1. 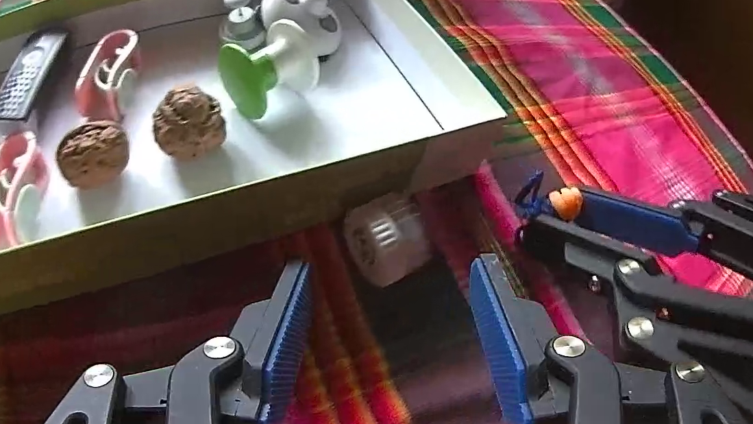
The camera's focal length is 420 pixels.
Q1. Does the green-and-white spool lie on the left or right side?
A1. left

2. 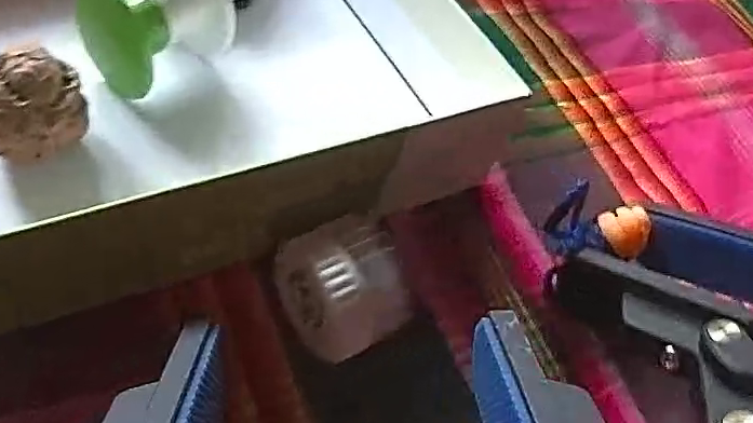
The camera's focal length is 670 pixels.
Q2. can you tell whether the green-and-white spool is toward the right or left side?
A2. left

